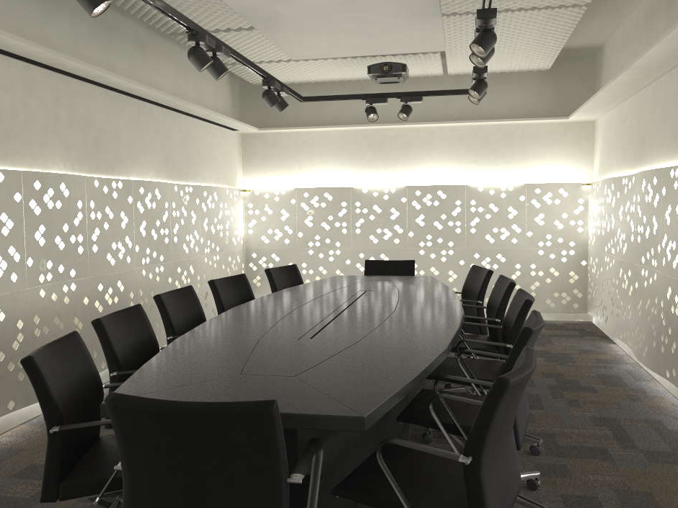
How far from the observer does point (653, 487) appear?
2675mm

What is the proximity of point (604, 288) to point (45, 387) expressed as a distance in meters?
4.92

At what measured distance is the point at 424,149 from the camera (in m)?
6.72

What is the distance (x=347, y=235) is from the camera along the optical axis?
22.3 feet

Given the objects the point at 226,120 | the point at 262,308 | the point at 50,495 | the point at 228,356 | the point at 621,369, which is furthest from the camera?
the point at 226,120

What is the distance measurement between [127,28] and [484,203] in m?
3.72

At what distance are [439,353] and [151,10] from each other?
316cm

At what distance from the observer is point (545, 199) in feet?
21.4

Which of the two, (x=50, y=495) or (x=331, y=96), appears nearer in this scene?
(x=50, y=495)

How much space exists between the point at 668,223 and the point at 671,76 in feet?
3.03

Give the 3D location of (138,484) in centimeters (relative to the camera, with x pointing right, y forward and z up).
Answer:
(-49, 155, -56)

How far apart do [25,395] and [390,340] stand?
222 centimetres

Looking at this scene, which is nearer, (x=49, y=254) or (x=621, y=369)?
(x=49, y=254)

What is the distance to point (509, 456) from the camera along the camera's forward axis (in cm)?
180

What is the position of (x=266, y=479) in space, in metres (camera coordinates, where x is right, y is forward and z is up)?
(-0.17, 1.48, -0.52)

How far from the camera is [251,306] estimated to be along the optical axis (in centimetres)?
346

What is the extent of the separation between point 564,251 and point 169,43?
4.27 meters

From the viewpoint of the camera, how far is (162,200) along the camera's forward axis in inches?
201

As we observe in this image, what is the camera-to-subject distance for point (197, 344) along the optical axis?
2496mm

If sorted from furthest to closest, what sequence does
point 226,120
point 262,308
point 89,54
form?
1. point 226,120
2. point 89,54
3. point 262,308

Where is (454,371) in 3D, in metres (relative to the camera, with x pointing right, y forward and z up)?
(0.56, 3.09, -0.57)

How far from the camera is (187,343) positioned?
2.53 m

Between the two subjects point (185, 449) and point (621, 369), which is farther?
point (621, 369)
